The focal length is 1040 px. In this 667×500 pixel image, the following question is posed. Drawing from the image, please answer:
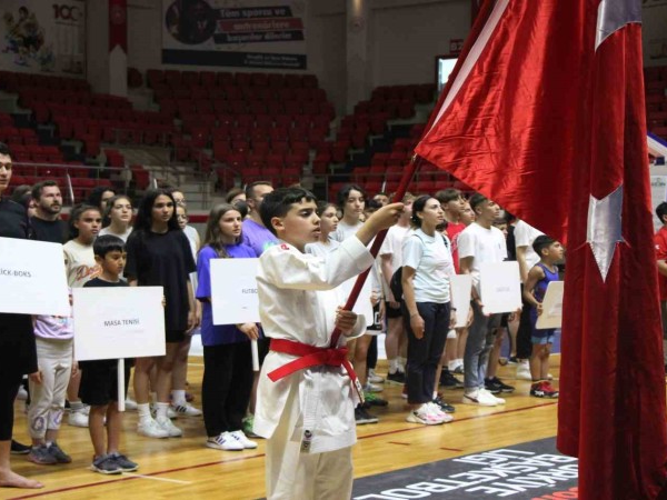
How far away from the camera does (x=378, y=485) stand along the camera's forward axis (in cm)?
566

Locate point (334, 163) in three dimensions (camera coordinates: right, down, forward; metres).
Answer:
(0.01, -1.89, 22.78)

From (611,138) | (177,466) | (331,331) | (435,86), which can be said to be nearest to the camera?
(611,138)

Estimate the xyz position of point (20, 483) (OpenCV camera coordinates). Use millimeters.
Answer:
(-1695, 1268, 5580)

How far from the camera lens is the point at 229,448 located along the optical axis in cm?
671

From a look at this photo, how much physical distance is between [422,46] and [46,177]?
35.8 feet

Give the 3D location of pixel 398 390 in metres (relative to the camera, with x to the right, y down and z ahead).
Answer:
(0.58, 1.27, 9.38)

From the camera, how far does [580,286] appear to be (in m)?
3.48

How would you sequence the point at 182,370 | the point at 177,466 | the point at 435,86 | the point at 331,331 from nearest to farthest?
the point at 331,331 < the point at 177,466 < the point at 182,370 < the point at 435,86

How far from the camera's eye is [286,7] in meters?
25.9

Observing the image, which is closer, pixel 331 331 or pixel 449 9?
pixel 331 331

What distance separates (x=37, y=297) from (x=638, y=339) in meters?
3.16

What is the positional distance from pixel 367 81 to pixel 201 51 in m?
4.17

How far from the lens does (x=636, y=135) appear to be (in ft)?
11.2

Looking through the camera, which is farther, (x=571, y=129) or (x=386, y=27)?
(x=386, y=27)

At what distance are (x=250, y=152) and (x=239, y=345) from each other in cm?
1551

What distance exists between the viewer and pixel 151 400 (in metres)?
8.70

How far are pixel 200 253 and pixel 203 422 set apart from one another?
4.61 ft

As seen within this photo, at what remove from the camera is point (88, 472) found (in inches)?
238

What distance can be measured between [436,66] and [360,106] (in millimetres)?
2141

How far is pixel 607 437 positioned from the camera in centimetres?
334

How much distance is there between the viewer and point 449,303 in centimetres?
794
